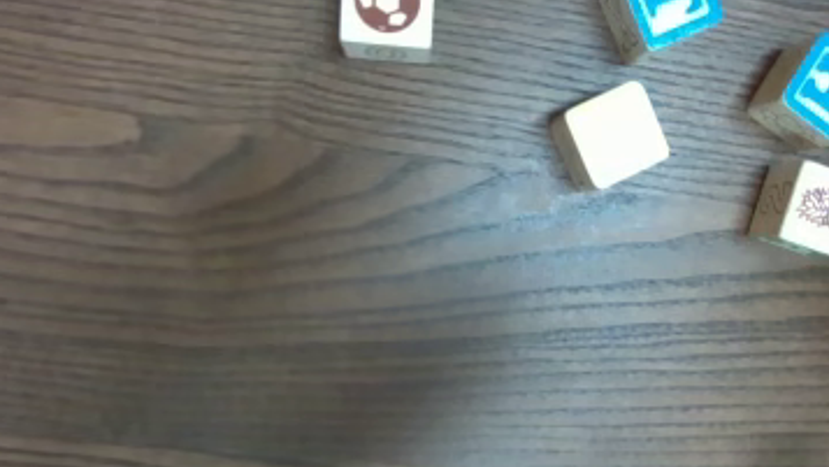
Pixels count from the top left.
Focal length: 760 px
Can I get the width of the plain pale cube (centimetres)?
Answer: around 3.7 cm
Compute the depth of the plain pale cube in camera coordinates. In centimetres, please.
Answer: around 26.4 cm
